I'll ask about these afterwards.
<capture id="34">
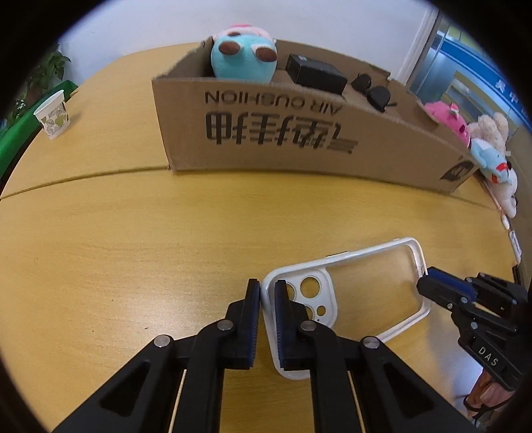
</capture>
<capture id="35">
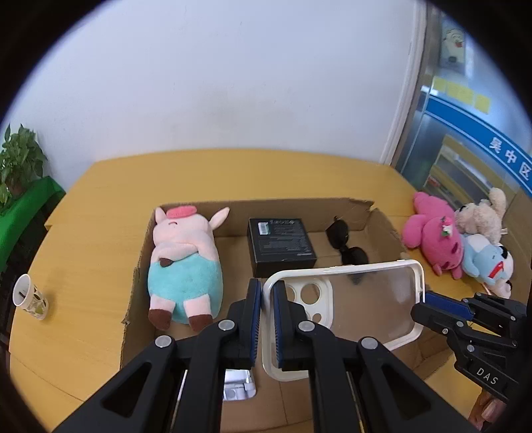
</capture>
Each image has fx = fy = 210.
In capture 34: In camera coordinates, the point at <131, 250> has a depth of 133 mm.
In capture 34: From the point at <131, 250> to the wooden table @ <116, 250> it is 14 mm.
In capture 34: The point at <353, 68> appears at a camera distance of 343 mm.
